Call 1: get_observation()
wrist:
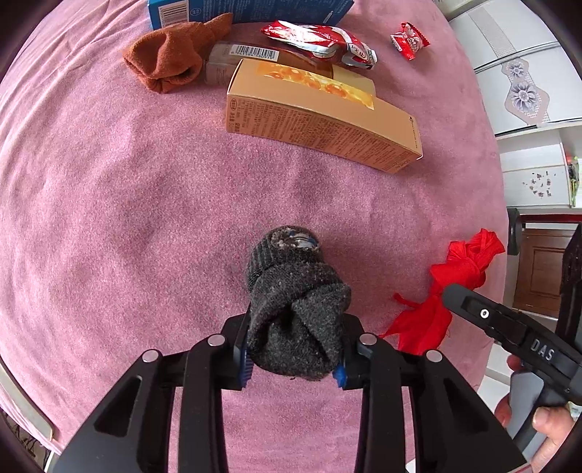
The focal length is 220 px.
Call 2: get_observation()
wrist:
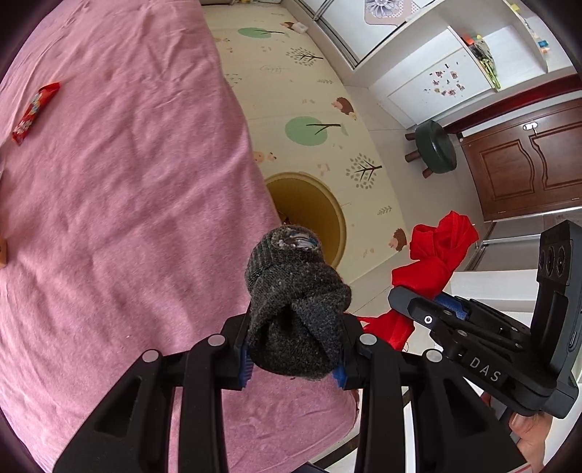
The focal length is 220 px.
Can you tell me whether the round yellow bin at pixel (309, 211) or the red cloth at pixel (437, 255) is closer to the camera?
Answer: red cloth
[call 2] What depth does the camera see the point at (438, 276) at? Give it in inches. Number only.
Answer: 5.6
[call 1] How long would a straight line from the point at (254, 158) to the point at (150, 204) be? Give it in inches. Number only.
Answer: 2.7
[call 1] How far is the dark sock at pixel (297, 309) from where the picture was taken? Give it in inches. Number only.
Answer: 3.1
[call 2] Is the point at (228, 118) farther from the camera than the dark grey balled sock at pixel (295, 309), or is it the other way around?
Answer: point at (228, 118)
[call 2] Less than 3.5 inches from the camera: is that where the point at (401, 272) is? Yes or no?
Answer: no
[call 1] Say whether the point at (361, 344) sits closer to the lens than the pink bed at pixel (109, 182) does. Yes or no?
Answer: yes
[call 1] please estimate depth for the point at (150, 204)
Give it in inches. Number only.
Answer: 4.4
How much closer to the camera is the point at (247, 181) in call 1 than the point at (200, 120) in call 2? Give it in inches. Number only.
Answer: 3.7
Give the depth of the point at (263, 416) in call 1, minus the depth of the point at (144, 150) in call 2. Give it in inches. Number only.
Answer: -2.1
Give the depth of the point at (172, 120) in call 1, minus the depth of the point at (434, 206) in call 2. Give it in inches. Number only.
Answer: -46.0
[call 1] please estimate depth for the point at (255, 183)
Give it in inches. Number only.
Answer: 5.1
